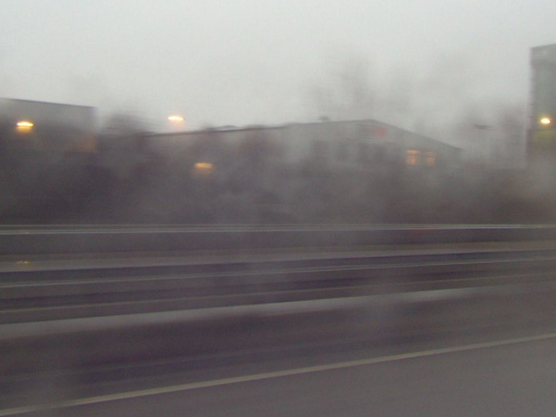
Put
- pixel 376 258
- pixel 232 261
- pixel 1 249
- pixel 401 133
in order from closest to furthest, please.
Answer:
pixel 1 249 → pixel 232 261 → pixel 376 258 → pixel 401 133

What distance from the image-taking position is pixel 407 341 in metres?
7.23

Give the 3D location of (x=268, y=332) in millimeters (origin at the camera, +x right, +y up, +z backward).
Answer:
(-100, -1214, -6803)

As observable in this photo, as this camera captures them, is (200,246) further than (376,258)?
No

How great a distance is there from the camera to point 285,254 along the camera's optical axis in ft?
24.8

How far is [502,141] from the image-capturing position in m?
31.5

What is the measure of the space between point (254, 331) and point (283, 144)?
202ft

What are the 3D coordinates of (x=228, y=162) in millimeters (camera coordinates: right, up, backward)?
(-1840, 1578, -24023)

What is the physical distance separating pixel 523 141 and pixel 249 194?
14.7 metres

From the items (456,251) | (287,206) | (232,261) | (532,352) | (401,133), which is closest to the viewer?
(532,352)

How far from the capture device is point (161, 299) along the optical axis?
6.21 metres

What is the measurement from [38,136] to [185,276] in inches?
601

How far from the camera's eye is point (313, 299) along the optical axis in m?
8.07

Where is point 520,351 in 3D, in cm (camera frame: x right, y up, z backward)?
(233, -133, -665)

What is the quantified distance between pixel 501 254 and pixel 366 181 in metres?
17.9

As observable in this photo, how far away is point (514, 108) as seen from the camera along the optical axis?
32315mm

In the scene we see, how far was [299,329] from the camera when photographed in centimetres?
683

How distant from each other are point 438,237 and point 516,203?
25535 mm

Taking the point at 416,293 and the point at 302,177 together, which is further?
the point at 302,177

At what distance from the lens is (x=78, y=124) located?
24038 millimetres

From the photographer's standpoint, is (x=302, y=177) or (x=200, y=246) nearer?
(x=200, y=246)

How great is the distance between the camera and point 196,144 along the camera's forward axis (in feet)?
74.4

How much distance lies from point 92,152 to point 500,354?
16723 millimetres
